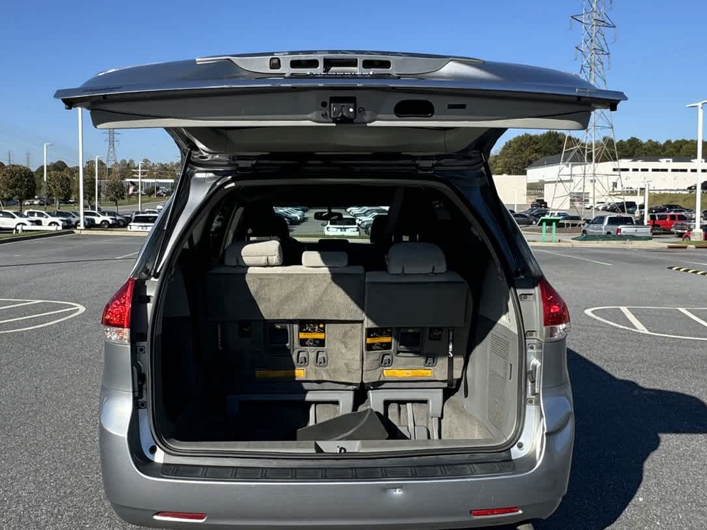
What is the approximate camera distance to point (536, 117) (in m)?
2.46

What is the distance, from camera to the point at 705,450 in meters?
4.52

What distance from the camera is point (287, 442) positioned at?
3081 mm

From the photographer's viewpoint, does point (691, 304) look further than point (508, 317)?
Yes

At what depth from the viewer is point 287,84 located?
2.29 m

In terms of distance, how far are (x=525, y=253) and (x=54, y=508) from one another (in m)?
2.69

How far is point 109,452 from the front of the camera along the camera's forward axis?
2.72 meters

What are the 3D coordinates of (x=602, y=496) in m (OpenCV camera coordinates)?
(1.34, 1.24, 3.78)

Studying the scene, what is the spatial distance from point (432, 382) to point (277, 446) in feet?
4.41

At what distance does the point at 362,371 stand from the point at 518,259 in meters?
1.35

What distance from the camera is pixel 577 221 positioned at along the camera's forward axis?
55.1 metres

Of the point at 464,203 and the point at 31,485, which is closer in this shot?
the point at 464,203

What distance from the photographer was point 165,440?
2826mm

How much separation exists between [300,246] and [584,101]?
3240mm

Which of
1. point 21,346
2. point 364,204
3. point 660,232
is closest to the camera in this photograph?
point 364,204

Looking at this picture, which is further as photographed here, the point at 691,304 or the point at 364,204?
the point at 691,304

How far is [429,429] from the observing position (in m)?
3.95

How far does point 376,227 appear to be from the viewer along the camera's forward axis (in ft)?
17.3

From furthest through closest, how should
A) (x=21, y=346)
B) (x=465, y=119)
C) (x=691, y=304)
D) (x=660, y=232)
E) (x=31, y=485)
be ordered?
(x=660, y=232), (x=691, y=304), (x=21, y=346), (x=31, y=485), (x=465, y=119)

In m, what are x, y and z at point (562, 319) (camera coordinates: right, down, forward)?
(0.91, 0.24, 3.00)

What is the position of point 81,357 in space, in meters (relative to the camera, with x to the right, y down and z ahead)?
(-2.73, 0.93, 6.84)

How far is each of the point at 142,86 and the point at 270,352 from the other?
208cm

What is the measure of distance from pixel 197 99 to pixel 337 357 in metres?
2.06
